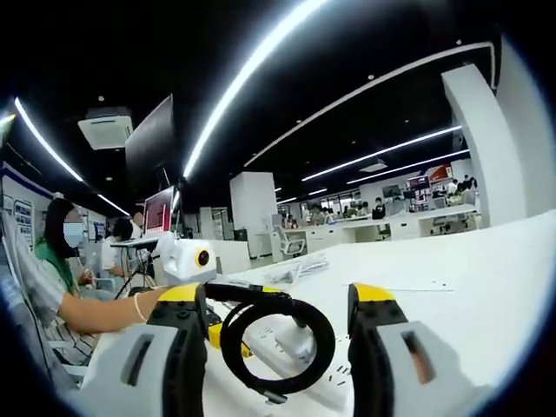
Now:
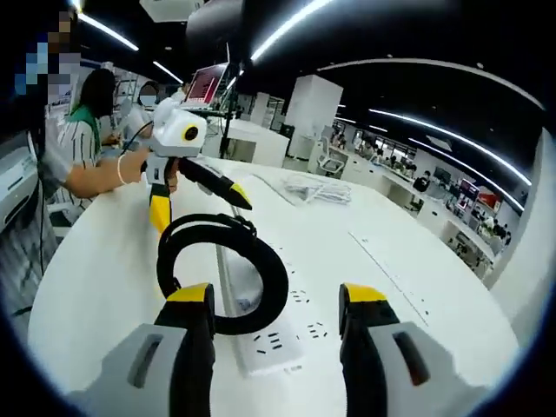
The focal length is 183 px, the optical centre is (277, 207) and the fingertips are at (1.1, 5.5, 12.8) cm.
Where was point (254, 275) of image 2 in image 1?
[302, 329]
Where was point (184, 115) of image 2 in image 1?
[188, 243]
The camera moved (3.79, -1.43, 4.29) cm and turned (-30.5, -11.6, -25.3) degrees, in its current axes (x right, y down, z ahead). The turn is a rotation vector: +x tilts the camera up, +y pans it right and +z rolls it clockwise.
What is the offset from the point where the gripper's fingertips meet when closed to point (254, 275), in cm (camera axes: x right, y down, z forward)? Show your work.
Match in image 1: (302, 329)
Lens distortion: too large to triangulate
Estimated depth ≈ 13.6 cm
Right of the camera ≈ -1.7 cm
Down from the camera ≈ 5.4 cm
Offset = (right, down, depth) − fingertips = (-1.7, 5.4, 13.6) − (1.1, 5.5, 12.8) = (-2.8, -0.1, 0.8) cm
Between the fingers? maybe
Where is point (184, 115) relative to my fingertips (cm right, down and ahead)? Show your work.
Match in image 1: (188, 243)
Lens distortion: too large to triangulate
Estimated depth ≈ 20.7 cm
Right of the camera ≈ -12.8 cm
Down from the camera ≈ -12.8 cm
Offset = (right, down, depth) − fingertips = (-12.8, -12.8, 20.7) − (1.1, 5.5, 12.8) = (-13.9, -18.3, 7.9) cm
Between the fingers? no
